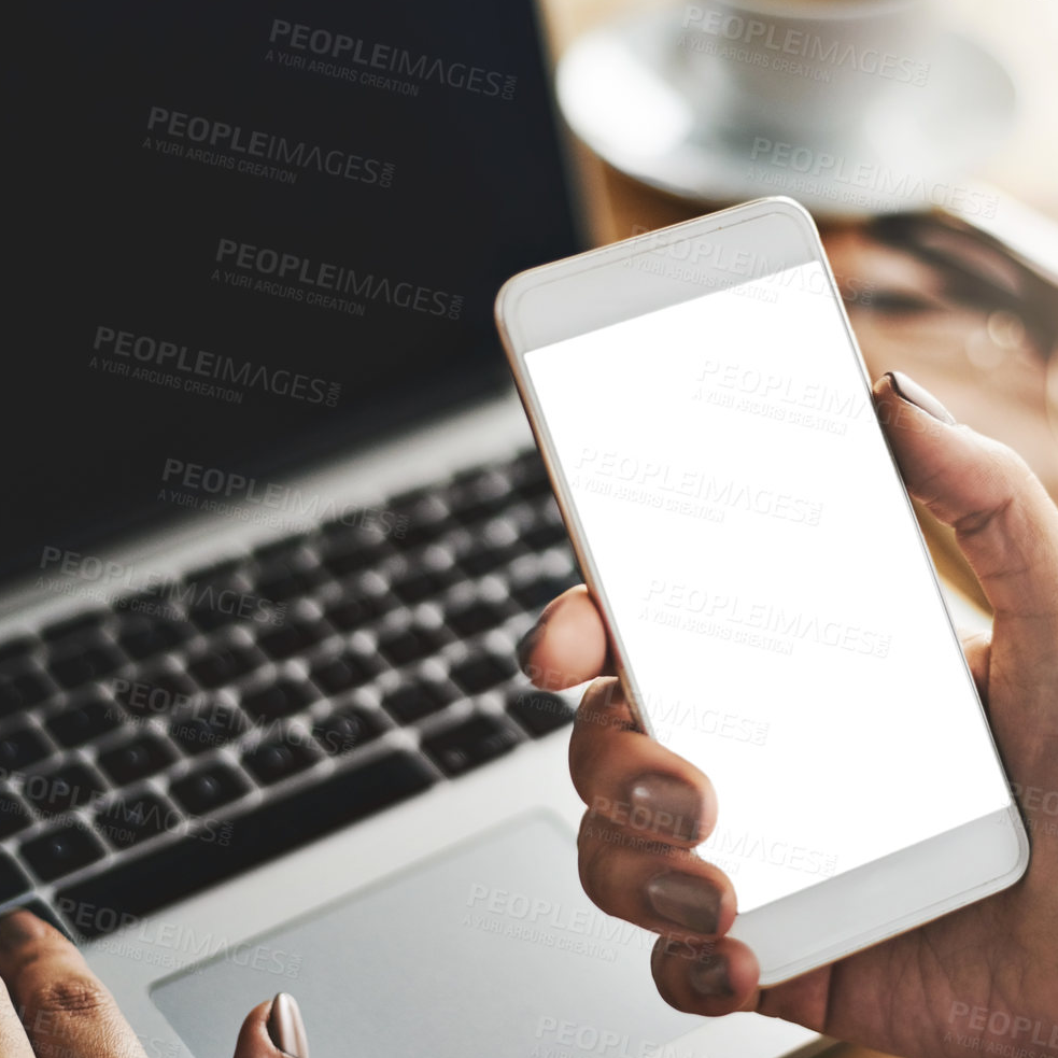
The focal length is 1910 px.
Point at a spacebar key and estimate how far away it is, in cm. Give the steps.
Pixel: (239, 844)
Edges: (67, 918), (421, 765)
Span in the image = √((421 - 67)² + (918 - 765)²) = 386 px
True span ≈ 8.4 cm
Depth = focal length · true span / span in the image = 1910 · 8.4 / 386 = 41.6 cm
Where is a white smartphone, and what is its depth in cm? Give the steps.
Pixel: (764, 577)
Edges: (635, 242), (904, 930)
Span in the image = √((904 - 635)² + (930 - 242)²) = 739 px
True span ≈ 15.1 cm
Depth = focal length · true span / span in the image = 1910 · 15.1 / 739 = 39.0 cm
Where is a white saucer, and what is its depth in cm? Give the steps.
Pixel: (755, 158)
Edges: (561, 106), (997, 143)
Span in the image = √((997 - 561)² + (143 - 106)²) = 438 px
True span ≈ 13.2 cm
Depth = focal length · true span / span in the image = 1910 · 13.2 / 438 = 57.6 cm
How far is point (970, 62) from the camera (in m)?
0.598
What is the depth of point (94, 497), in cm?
47.0
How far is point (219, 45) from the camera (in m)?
0.460
